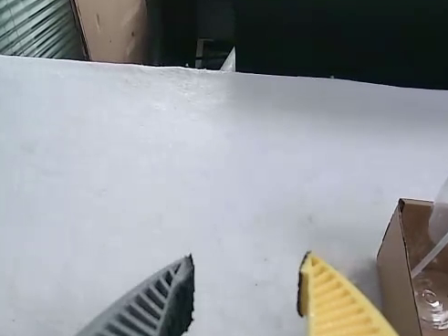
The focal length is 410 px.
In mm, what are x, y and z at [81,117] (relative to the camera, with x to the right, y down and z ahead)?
(-136, -48, 397)

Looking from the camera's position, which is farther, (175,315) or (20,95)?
(20,95)

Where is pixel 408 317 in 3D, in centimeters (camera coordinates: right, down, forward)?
(8.5, 6.9, 18.9)

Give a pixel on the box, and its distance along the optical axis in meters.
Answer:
(397,256), 0.216 meters

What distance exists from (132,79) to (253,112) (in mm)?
145

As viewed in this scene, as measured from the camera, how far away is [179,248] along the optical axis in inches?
10.74

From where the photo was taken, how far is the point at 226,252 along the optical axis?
27.1 centimetres

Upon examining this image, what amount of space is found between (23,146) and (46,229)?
109mm

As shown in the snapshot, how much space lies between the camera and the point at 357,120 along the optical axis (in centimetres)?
39.8

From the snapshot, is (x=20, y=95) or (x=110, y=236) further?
(x=20, y=95)

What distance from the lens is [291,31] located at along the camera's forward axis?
563 mm

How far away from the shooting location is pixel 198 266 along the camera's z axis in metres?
0.262

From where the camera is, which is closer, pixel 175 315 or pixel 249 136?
pixel 175 315

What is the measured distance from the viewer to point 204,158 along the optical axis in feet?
1.146

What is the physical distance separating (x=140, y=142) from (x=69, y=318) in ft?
0.565

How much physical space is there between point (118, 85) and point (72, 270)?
0.794 feet

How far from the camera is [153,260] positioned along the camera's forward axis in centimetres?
26.5

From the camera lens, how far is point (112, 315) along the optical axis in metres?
0.095
